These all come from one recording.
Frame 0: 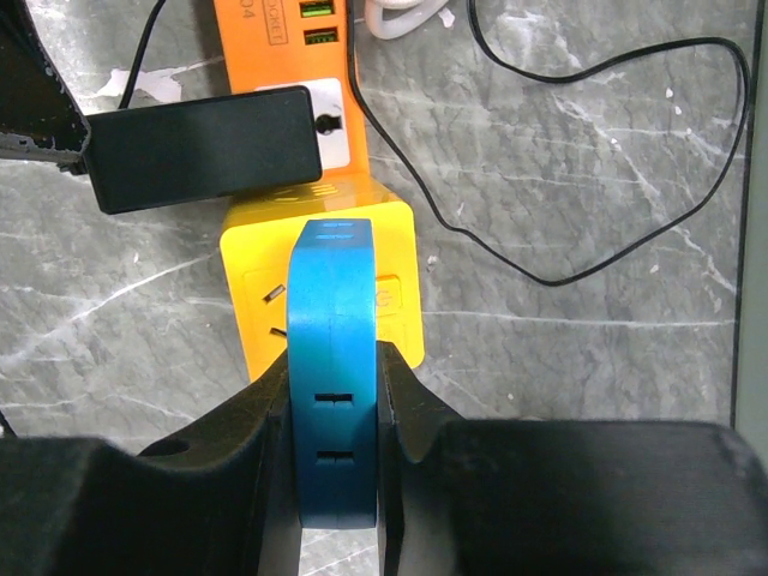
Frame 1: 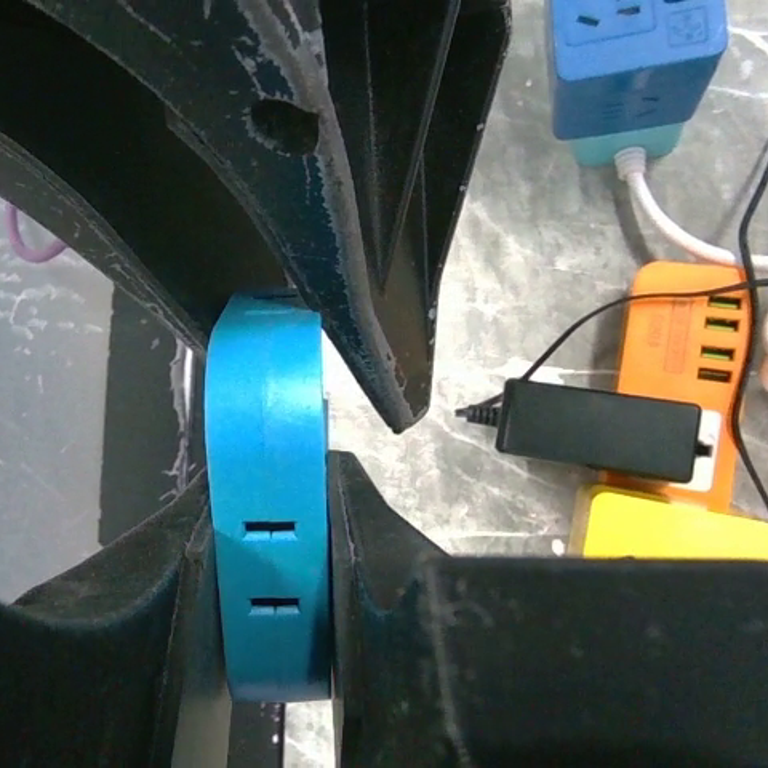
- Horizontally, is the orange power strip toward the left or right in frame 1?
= right
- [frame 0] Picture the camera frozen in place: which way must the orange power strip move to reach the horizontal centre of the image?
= right
